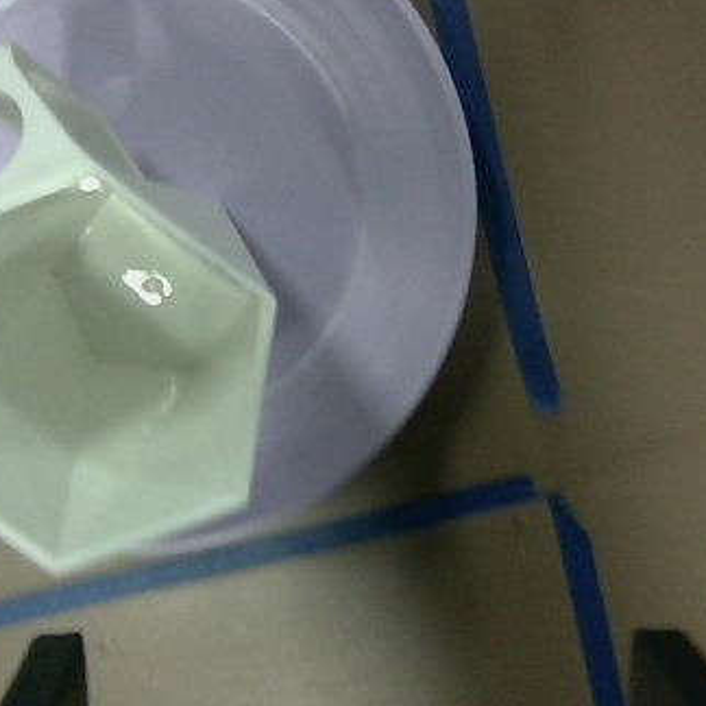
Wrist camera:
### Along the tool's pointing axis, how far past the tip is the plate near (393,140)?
Roughly 14.7 cm ahead of the tips.

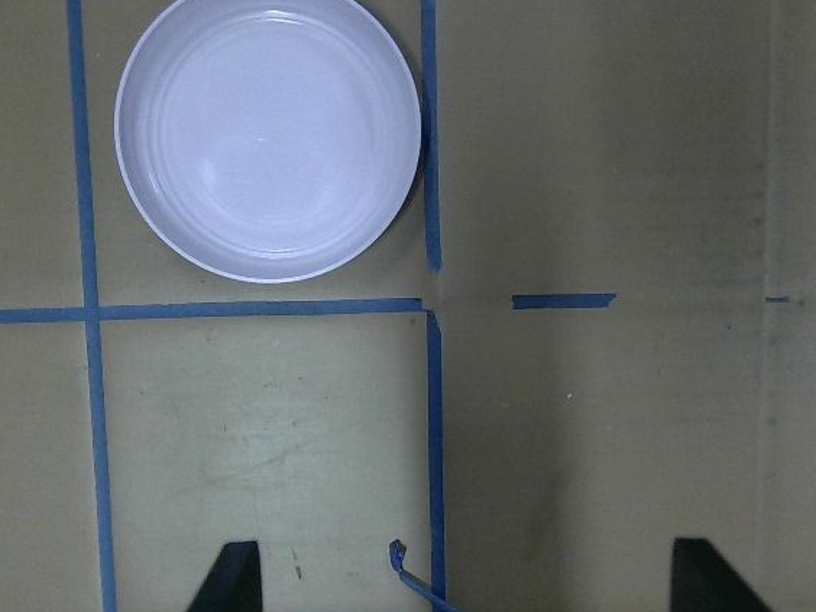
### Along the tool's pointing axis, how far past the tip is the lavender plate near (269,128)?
Roughly 31.8 cm ahead of the tips.

